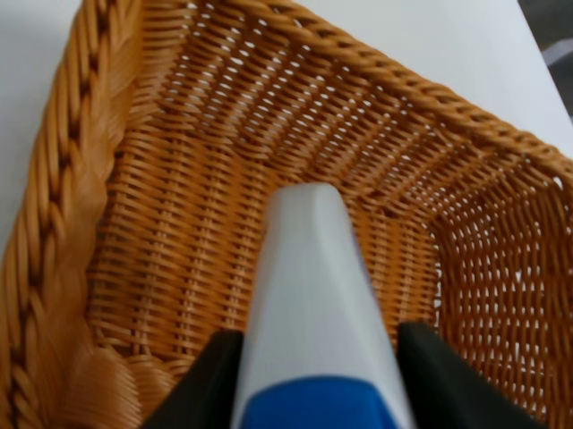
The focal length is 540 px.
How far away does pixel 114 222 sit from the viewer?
25.4cm

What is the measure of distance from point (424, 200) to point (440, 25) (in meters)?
0.169

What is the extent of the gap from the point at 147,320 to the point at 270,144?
0.372 feet

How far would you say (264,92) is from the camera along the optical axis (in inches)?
10.68

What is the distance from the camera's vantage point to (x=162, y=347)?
256 millimetres

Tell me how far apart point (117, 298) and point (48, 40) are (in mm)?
125

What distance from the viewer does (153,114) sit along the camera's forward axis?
0.270 meters

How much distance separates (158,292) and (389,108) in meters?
0.147

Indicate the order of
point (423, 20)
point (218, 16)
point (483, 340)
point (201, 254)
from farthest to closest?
point (423, 20) > point (483, 340) > point (201, 254) > point (218, 16)

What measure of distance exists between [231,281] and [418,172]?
5.05 inches

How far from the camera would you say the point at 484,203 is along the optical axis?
0.349 meters

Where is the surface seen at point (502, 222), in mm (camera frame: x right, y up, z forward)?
(134, -3, 347)

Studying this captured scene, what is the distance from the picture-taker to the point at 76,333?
8.94 inches

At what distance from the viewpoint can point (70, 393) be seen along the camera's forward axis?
0.717ft

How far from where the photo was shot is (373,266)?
1.100 ft

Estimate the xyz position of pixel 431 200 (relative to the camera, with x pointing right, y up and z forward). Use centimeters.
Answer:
(8.9, 1.1, 34.8)

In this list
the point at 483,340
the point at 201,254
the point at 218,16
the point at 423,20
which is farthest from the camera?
the point at 423,20

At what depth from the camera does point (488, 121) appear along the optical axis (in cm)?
29.5

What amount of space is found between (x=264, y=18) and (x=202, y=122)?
0.067 m

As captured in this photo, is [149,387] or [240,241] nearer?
[149,387]

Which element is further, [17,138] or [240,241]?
[240,241]

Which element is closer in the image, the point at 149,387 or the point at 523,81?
the point at 149,387

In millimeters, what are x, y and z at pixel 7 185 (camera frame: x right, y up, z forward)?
(-122, 14, 235)
